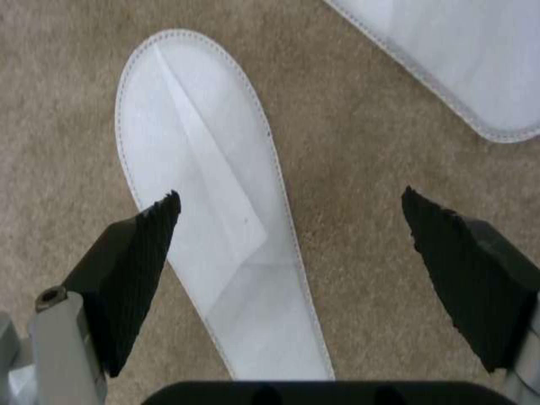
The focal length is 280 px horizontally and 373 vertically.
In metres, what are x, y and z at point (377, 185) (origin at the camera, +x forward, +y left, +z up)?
(0.220, -0.086, 0.010)

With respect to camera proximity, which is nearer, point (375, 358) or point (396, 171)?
point (396, 171)

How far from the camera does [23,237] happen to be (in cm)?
22.9

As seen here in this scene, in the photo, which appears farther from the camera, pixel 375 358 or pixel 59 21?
pixel 375 358

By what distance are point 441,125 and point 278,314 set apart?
6.91 inches

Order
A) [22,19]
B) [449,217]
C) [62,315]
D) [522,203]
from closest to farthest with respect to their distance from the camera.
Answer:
[62,315] → [449,217] → [22,19] → [522,203]

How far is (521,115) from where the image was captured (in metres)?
0.198

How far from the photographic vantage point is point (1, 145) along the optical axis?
0.213 meters

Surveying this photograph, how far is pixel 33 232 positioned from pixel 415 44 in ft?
1.049

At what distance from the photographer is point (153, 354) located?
0.253 metres

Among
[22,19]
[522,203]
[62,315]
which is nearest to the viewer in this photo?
[62,315]

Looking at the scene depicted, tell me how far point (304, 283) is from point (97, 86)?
0.655 ft

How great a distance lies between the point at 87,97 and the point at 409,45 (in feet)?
0.780

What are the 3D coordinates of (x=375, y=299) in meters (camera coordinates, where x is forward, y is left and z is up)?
(0.241, -0.092, -0.064)

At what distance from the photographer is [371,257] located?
233 mm

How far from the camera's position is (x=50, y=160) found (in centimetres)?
21.5

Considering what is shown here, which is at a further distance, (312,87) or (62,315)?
(312,87)

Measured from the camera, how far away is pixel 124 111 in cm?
20.7

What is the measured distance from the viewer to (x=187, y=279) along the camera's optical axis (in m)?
0.237

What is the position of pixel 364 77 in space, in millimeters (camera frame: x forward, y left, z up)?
(204, -70, 70)

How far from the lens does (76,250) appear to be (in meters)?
0.231

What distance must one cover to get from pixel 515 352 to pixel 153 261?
0.115 metres

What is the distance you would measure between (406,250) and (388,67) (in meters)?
0.113
